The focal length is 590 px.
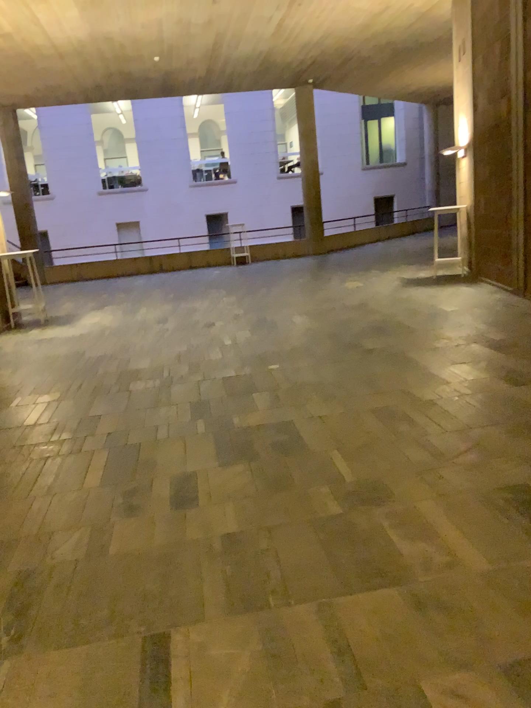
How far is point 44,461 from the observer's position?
3.85 metres

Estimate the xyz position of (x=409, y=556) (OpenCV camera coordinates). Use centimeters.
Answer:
(60, 87, 245)

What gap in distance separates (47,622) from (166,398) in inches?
106

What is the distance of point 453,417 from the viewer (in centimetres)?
387

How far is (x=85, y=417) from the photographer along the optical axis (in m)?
4.63

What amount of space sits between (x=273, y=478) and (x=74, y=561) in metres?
1.14

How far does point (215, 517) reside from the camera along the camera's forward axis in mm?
2934

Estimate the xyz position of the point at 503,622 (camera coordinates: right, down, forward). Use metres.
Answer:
(0.82, 0.95, 2.03)

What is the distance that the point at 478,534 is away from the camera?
2.55 m

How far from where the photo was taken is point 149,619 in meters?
2.21

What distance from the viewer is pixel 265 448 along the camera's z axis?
3729mm

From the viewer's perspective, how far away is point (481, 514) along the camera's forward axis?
2703 mm

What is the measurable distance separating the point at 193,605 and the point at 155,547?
1.62ft

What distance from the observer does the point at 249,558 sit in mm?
2551

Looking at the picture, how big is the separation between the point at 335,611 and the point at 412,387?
2.58m

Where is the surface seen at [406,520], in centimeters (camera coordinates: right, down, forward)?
(66, 80, 272)

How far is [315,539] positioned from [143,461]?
144 centimetres

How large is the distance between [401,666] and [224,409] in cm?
278
